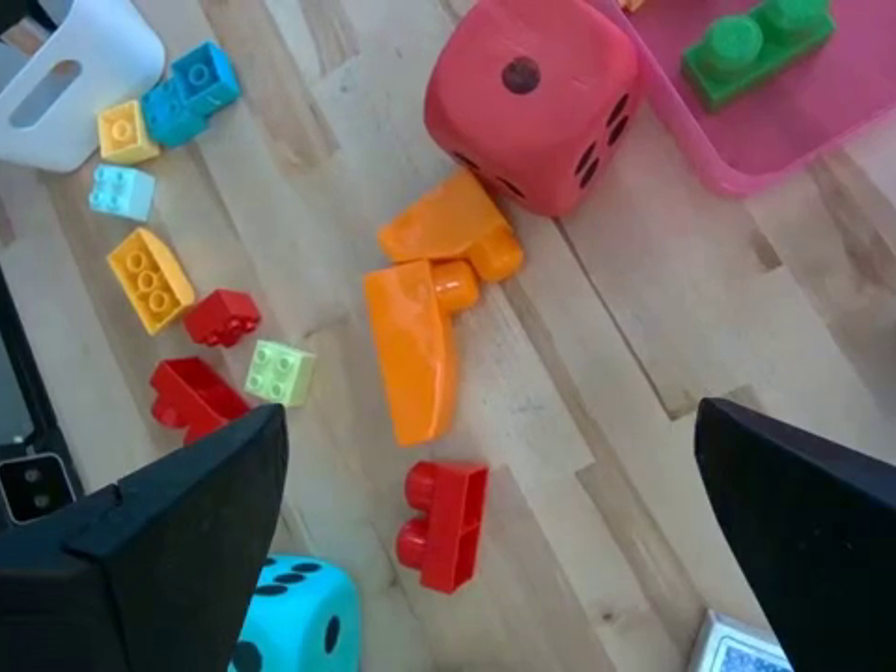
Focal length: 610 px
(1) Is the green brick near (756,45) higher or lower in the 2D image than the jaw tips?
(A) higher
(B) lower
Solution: A
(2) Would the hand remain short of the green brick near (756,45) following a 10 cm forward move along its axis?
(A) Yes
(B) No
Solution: A
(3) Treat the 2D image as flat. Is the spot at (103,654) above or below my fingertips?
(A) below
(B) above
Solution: A
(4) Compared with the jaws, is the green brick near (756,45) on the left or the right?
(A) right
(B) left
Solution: A
